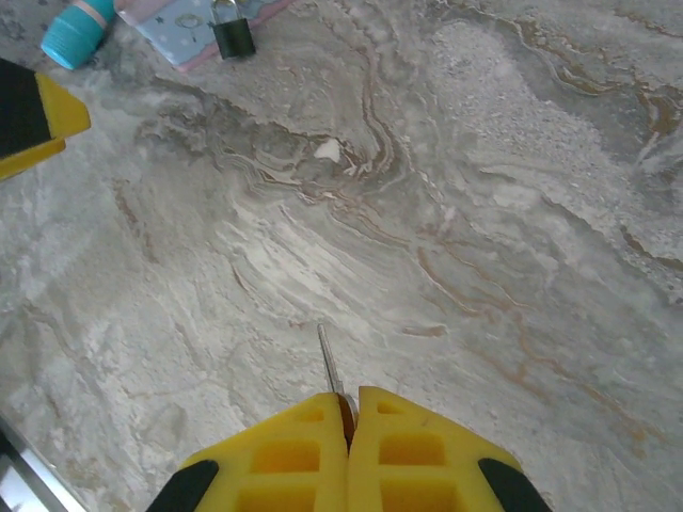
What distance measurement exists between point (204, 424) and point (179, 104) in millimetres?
292

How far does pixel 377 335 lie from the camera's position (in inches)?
9.48

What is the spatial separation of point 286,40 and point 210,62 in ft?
0.278

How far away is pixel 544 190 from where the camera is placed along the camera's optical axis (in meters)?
0.231

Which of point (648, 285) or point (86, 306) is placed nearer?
point (648, 285)

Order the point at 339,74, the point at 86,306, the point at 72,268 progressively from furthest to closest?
the point at 72,268 → the point at 86,306 → the point at 339,74

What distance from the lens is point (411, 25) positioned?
31.4 cm

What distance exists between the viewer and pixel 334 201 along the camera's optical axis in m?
0.285

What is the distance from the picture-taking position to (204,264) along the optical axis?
31.2 centimetres

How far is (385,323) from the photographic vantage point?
9.49 inches

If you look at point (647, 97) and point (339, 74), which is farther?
point (339, 74)

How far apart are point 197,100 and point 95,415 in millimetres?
278

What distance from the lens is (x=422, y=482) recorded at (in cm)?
5.8

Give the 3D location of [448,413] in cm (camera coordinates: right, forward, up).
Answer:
(5.4, 21.2, -8.0)

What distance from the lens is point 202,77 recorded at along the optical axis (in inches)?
15.61

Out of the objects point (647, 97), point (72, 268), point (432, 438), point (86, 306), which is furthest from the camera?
point (72, 268)

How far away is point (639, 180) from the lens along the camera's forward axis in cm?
21.4

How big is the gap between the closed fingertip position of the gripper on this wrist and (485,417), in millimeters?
138

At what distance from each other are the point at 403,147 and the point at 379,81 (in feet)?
0.214

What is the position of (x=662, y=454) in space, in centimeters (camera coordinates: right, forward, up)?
(13.4, 17.4, -8.4)

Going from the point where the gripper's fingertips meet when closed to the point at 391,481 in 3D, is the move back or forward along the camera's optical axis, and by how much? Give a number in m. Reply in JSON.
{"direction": "back", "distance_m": 0.035}

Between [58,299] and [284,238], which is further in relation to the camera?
[58,299]

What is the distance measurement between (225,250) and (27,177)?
0.319 metres

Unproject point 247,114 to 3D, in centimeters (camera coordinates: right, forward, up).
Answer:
(-8.1, 35.2, 12.0)

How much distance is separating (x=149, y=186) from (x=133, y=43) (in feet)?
0.713

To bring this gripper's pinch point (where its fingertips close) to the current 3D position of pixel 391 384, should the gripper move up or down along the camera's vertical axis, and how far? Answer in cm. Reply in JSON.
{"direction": "down", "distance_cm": 3.5}

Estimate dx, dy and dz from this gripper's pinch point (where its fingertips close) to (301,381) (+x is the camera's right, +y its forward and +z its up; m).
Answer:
(-0.026, 0.156, -0.039)
